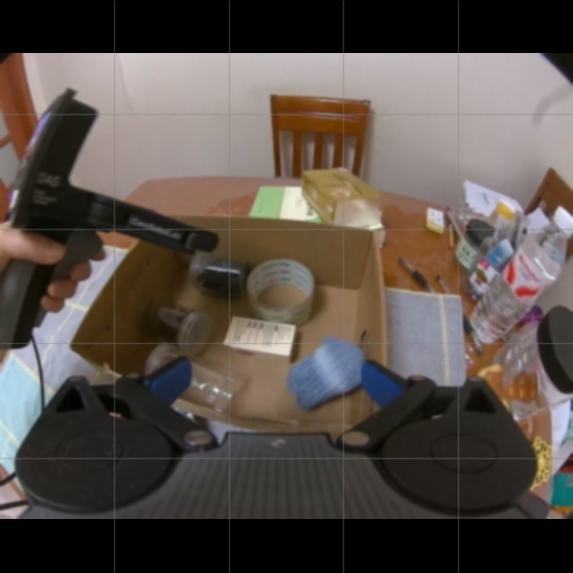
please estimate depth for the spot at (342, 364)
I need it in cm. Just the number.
25.4
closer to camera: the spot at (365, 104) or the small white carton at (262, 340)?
small white carton at (262, 340)
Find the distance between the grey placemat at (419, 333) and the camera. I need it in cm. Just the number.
31.7
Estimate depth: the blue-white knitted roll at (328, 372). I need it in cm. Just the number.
25.4
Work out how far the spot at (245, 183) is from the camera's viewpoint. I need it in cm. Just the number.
58.9
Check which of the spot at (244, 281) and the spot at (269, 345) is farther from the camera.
spot at (244, 281)
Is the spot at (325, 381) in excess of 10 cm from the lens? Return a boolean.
true
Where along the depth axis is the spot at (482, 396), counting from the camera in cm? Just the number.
6.7
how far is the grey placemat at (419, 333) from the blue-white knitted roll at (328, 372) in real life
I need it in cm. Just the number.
15.5
